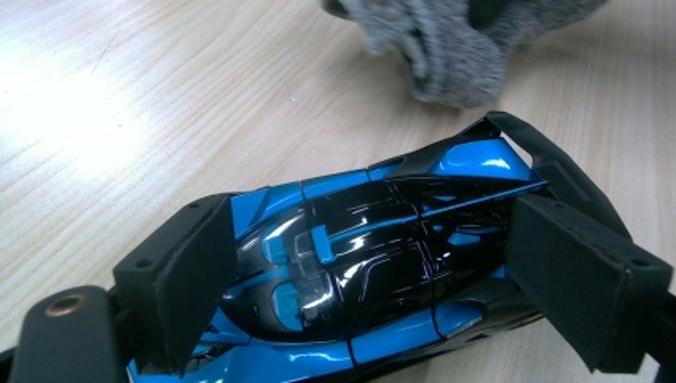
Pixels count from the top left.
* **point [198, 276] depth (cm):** 7.3
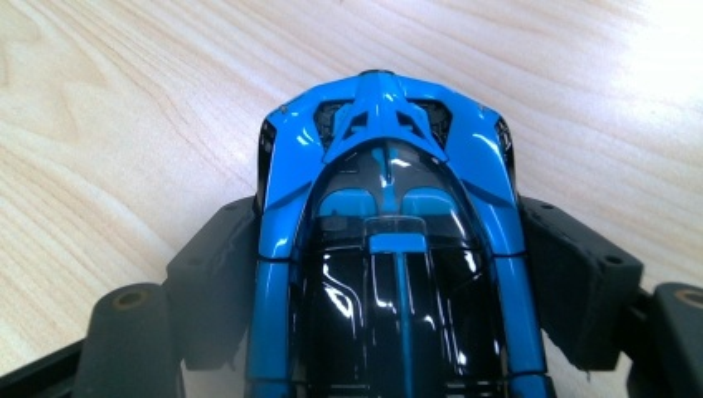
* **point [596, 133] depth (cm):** 12.0
